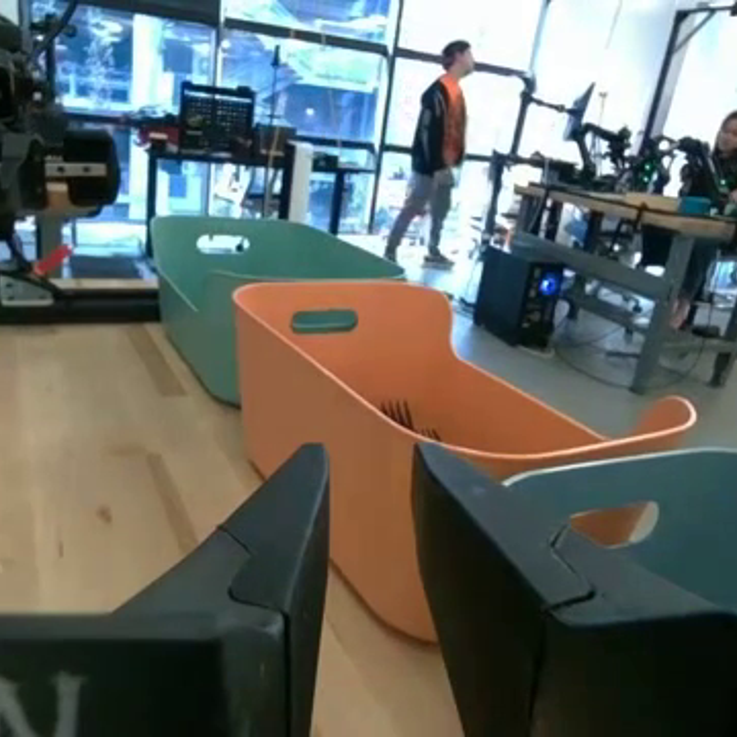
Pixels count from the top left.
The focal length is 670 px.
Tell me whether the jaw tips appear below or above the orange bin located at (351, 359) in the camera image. below
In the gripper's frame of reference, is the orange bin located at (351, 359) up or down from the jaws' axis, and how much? down 125mm
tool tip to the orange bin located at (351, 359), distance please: 423mm
